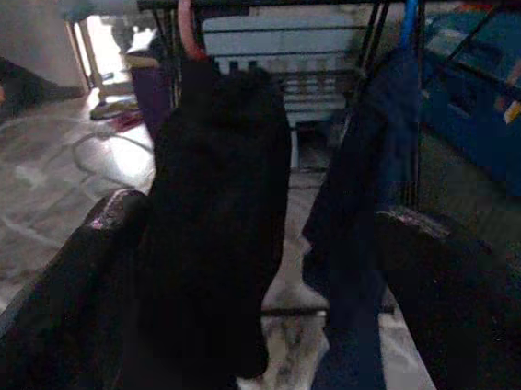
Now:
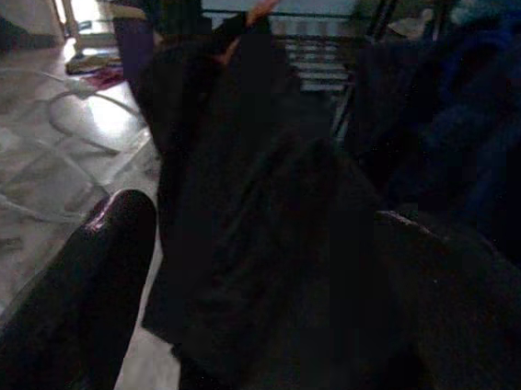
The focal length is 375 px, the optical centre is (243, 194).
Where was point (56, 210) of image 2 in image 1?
hidden
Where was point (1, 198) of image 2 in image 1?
[31, 232]
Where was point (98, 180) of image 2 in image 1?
hidden
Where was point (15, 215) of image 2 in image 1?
[42, 247]
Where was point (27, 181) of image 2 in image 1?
[53, 217]
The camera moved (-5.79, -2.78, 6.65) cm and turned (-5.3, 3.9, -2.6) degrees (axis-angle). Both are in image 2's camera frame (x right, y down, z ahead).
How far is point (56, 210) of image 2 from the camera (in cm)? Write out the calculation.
Match in image 1: hidden, so can't triangulate
Depth ~ 100.2 cm
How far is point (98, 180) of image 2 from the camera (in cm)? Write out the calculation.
Match in image 1: hidden, so can't triangulate
Depth ~ 94.4 cm
